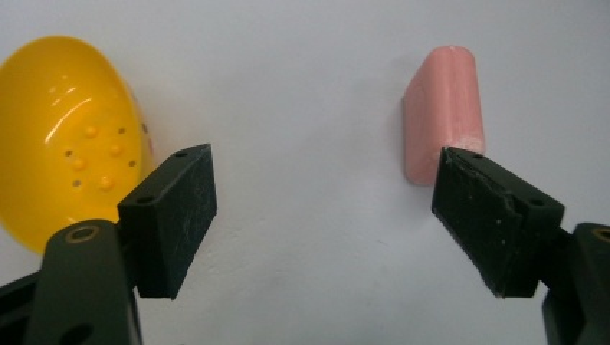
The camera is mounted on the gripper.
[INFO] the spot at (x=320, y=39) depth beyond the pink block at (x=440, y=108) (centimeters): 8
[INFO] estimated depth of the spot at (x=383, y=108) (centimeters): 23
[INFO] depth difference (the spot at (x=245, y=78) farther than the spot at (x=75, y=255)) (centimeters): 17
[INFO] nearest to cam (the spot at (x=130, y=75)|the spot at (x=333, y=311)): spot at (x=333, y=311)
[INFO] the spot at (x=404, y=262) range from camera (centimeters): 19
